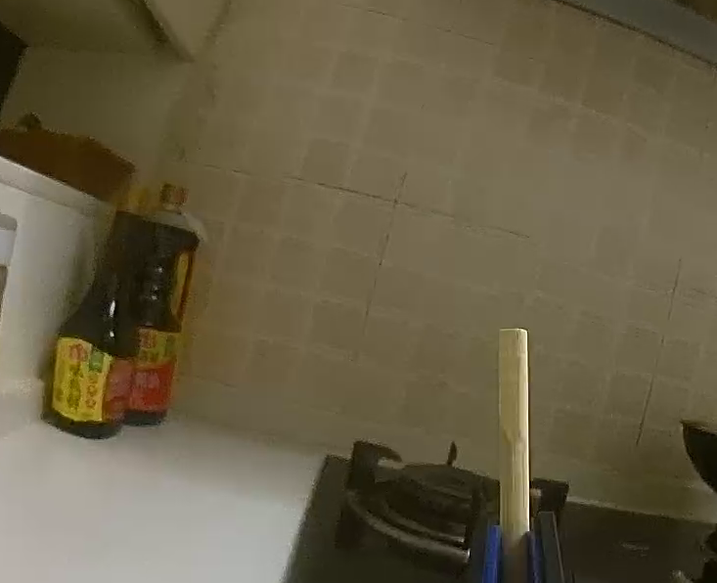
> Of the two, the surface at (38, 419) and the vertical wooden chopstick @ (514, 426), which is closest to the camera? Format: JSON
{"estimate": "vertical wooden chopstick @ (514, 426)"}
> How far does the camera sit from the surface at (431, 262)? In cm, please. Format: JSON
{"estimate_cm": 86.2}
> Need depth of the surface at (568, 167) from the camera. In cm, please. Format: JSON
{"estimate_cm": 86.5}
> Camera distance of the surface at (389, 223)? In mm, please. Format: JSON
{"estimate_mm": 866}
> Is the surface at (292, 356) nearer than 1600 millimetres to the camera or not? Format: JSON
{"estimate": true}
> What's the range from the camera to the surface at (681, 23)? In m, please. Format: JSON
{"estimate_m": 0.814}
